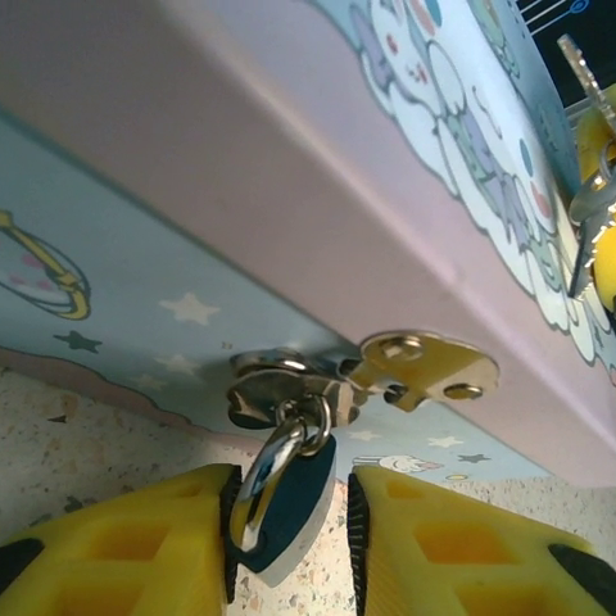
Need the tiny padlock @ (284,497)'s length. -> 2.7 cm
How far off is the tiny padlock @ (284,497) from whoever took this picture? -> 7.6 cm
